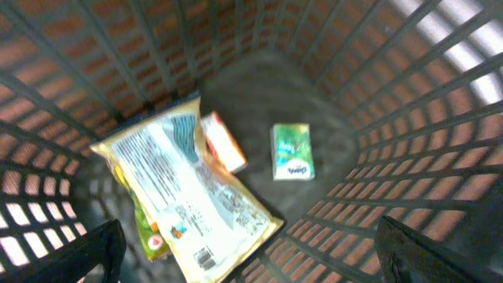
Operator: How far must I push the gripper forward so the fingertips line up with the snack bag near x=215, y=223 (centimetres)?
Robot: 14 centimetres
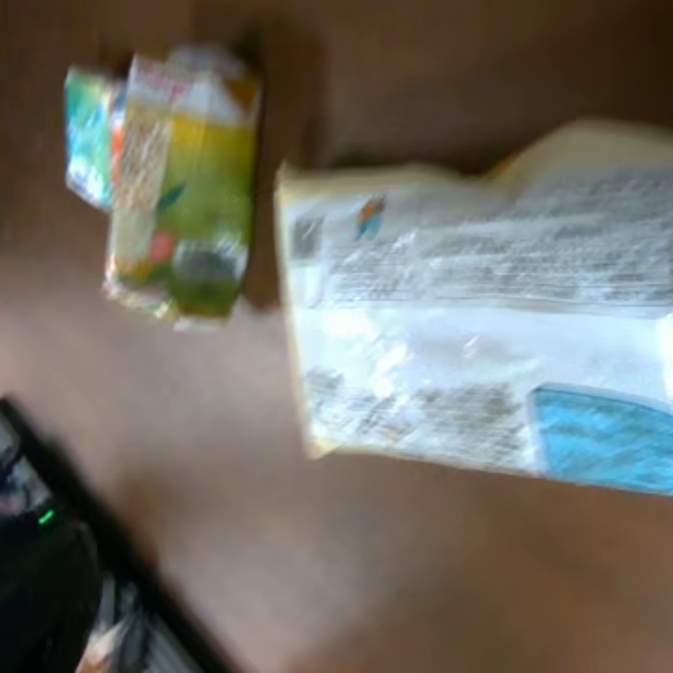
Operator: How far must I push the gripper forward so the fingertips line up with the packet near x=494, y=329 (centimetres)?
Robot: 10 centimetres
